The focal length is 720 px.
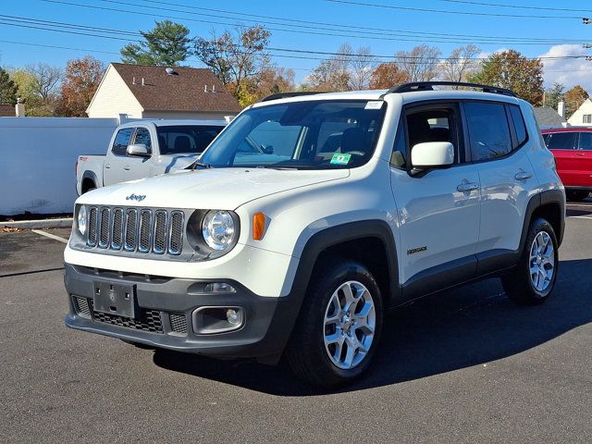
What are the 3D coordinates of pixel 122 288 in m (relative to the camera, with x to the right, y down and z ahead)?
(-1.03, 0.39, 4.27)

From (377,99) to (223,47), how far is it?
63910 millimetres

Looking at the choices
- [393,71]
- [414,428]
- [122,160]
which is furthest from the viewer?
[393,71]

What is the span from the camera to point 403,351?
5.40 m

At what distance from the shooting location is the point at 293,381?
15.6ft

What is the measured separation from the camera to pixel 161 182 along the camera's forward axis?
4738 mm

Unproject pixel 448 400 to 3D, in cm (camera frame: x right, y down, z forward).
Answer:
(93, 109, 438)

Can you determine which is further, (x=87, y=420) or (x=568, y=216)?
(x=568, y=216)

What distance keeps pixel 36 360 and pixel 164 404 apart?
4.62 feet

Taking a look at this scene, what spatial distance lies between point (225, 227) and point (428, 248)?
1.74 m

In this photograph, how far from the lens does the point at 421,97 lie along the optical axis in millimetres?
5520

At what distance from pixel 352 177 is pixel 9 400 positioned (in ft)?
8.48

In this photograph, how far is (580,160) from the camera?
54.7 feet

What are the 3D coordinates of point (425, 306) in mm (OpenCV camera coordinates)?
(1234, 809, 6840)

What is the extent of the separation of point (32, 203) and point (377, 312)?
11525 millimetres

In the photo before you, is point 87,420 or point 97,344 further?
point 97,344

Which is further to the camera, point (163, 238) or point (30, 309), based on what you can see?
point (30, 309)

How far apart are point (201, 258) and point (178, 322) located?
0.41 metres

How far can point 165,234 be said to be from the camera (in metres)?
4.25

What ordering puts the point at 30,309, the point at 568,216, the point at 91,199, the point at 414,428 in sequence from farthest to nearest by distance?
the point at 568,216
the point at 30,309
the point at 91,199
the point at 414,428

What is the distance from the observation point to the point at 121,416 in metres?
4.16

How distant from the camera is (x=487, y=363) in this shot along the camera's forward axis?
5078 millimetres

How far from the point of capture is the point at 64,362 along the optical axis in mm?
5176
